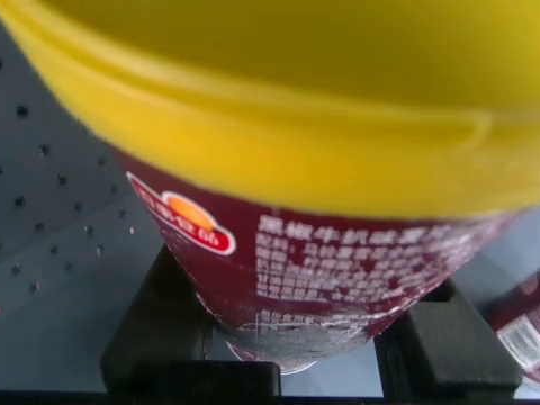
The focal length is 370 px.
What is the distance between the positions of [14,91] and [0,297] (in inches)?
5.61

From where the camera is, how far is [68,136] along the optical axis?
19.8 cm

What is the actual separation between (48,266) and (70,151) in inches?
3.52

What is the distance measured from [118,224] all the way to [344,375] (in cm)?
18.9

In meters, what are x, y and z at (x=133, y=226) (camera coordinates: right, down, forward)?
(-0.105, 0.019, 0.278)

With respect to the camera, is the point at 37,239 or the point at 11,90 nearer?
the point at 11,90

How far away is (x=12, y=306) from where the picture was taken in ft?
0.790

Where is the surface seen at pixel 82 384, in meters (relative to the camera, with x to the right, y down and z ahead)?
(-0.121, 0.117, 0.229)

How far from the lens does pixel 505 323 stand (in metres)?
0.247

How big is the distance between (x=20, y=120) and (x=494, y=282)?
34.3cm

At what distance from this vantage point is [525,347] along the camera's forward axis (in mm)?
233

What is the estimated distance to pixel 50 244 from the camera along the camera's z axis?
0.233m

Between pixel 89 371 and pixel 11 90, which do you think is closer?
pixel 11 90

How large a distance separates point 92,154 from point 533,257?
356 mm

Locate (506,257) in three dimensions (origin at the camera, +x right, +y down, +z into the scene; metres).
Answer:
(0.201, 0.046, 0.316)

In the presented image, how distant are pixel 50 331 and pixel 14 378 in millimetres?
33

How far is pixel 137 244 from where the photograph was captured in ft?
0.939

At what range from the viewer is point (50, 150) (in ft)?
0.641

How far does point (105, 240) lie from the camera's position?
265 mm

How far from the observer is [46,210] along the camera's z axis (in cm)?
21.6
